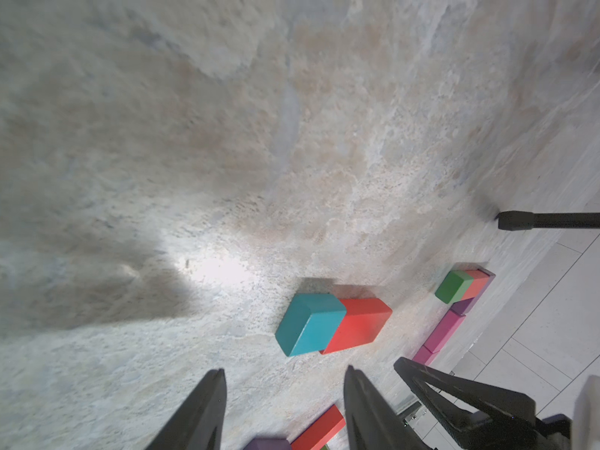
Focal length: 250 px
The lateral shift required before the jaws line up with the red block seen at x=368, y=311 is 0.052 meters to the right.
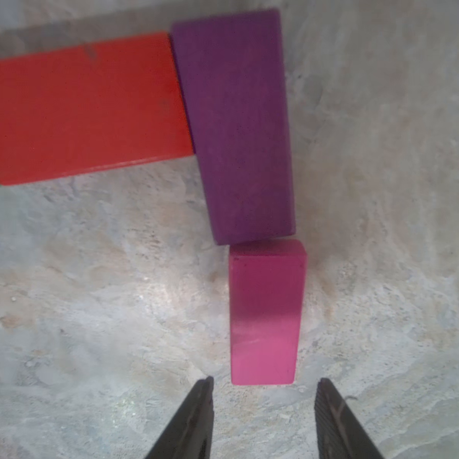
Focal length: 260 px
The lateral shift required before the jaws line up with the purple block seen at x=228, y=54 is 0.010 meters to the left.
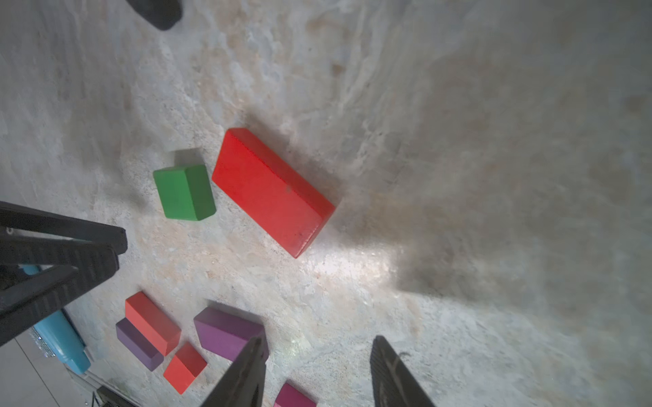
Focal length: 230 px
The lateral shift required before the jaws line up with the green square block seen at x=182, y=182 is 0.080 meters to the left.
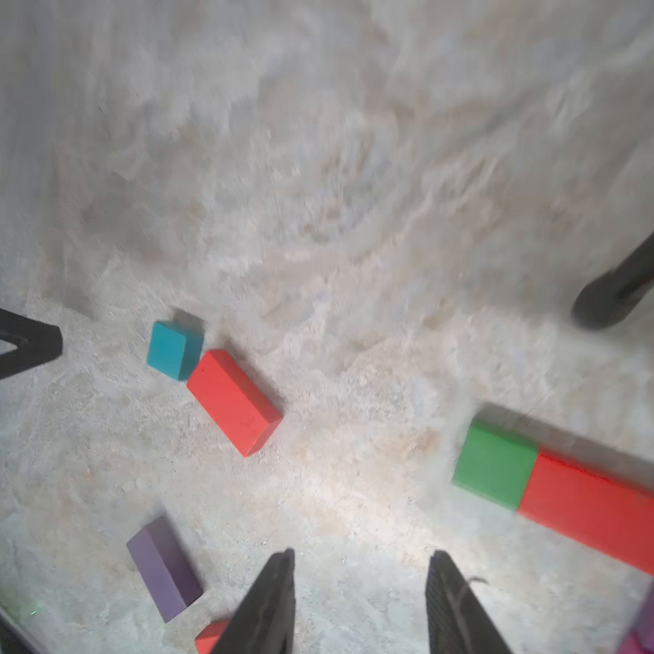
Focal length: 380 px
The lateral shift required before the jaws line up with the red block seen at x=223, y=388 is 0.087 meters to the left.
